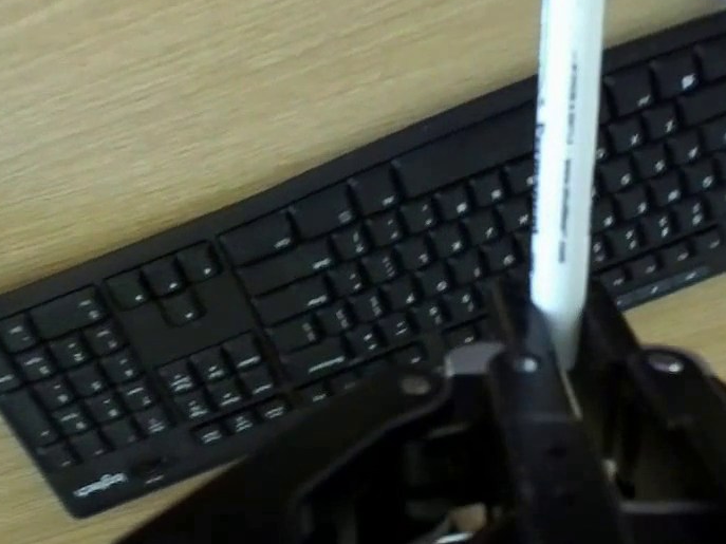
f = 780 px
viewer distance to the surface at (666,526) (cm):
9.2
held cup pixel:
Not in frame.
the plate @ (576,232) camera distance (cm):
Can't see any plate.
pixel of the keyboard:
(330,278)
